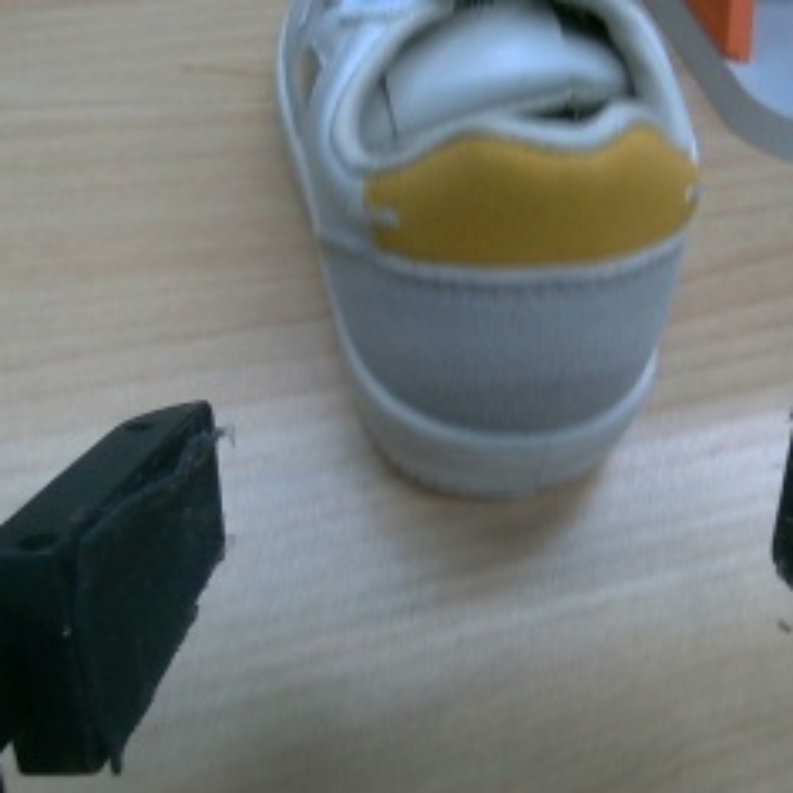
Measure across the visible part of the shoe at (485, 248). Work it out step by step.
Real size ≈ 5.4 cm
Edges: (320, 248), (680, 248)
Size in the image = 680 - 320 = 360 px
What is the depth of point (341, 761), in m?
0.12
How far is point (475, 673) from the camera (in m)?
0.12
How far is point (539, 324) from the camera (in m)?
0.10
